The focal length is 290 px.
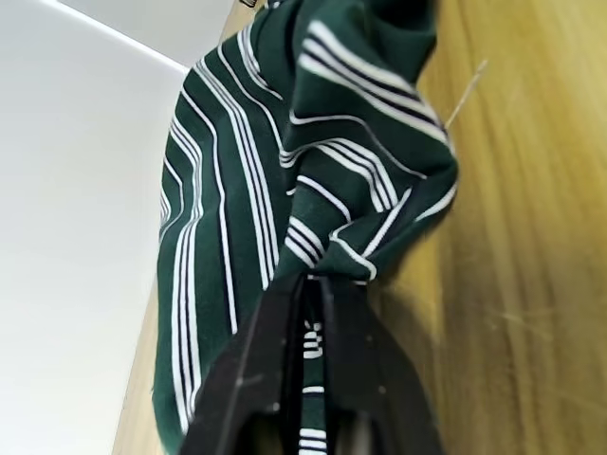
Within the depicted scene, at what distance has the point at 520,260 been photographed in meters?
0.078

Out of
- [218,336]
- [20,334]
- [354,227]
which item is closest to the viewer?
[354,227]

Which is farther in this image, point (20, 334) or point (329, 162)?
point (20, 334)

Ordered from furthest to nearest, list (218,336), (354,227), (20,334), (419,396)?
(20,334) > (218,336) > (354,227) > (419,396)

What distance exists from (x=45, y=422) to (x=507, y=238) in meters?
0.703

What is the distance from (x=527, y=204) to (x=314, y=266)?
65 millimetres

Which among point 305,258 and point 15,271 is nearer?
point 305,258

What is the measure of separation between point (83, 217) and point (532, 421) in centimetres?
74.4

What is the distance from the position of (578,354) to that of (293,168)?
0.353 ft

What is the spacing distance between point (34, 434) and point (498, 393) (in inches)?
27.23

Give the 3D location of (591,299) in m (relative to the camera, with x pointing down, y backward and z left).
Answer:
(0.012, -0.066, -0.065)

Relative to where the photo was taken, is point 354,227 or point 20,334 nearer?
point 354,227

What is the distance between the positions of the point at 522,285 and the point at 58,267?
2.332 ft

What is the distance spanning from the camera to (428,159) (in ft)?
0.313

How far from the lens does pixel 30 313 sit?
50.3 centimetres

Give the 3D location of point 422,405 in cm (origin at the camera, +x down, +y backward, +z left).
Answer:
(2.9, -5.3, -2.1)

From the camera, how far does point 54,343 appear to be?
0.511 meters

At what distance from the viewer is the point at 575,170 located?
0.241ft

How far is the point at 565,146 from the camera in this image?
0.076 m

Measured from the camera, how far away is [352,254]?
0.095 metres

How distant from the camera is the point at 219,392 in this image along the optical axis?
0.179 feet

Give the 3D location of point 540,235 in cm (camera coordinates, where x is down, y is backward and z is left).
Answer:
(-0.3, -7.6, -6.1)

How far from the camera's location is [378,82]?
95 mm
